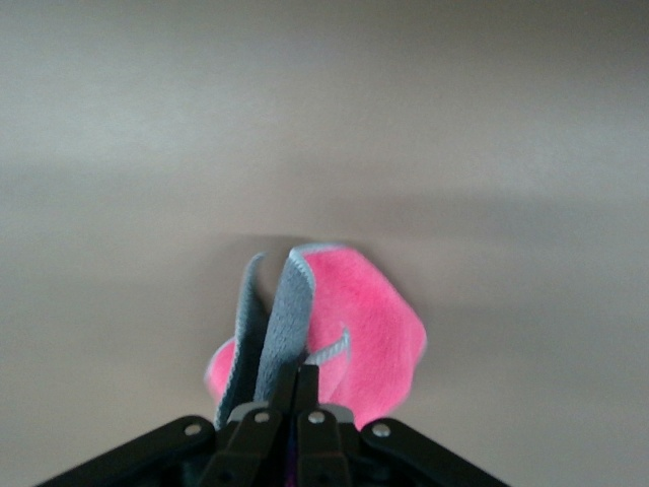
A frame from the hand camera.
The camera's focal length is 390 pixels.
Input: is the camera less than 0.6 m away from the spot at (27,278)
(Y/N)
Output: Y
Input: Say the depth of the spot at (33,405). [meters] Use a full sentence.
Output: The spot at (33,405) appears at a camera distance of 0.309 m.
Input: Give the depth of the towel at (360,330) relative to the camera. [meters] Use a full sentence.
Output: From the lens, the towel at (360,330) is about 0.238 m away.
Input: Camera-to-spot at (147,343) range in meters? Use a full sentence.
Output: Seen from the camera, the spot at (147,343) lies at a depth of 0.296 m.
Input: What's the distance to the spot at (249,27) from the camera position in meters? Use a full sentence.
Output: From the lens, the spot at (249,27) is about 0.251 m away.
Input: What's the camera depth reading for the spot at (620,149) in meters? Use a full sentence.
Output: The spot at (620,149) appears at a camera distance of 0.264 m.
Input: So how far away from us is the spot at (376,386) in this picture in meters? Use a full sentence.
Output: The image puts the spot at (376,386) at a depth of 0.244 m.
